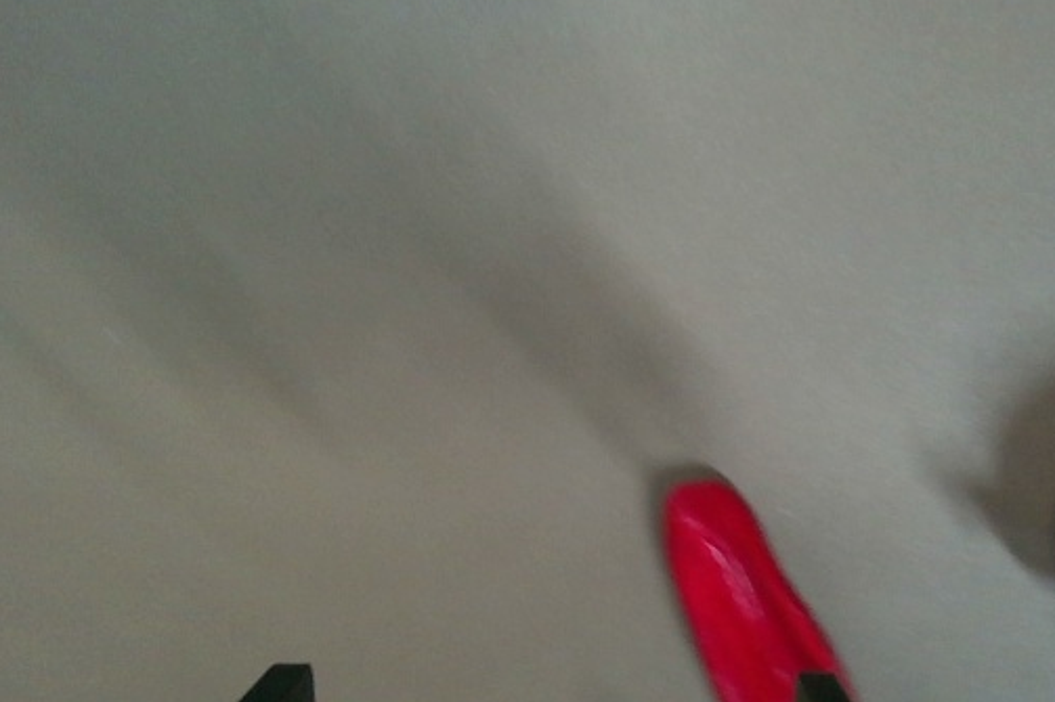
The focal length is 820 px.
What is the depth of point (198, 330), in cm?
26.6
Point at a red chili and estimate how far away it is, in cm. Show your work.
Pixel: (756, 631)
Opposite edges: (714, 686), (828, 643)
Span in pixels = sqrt((828 - 714)**2 + (686 - 643)**2) = 122 px
True span ~ 3.8 cm
Distance from the camera = focal length * true span / span in pixels = 820 * 3.8 / 122 = 25.5 cm
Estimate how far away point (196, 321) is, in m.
0.27
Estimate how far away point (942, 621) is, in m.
0.26
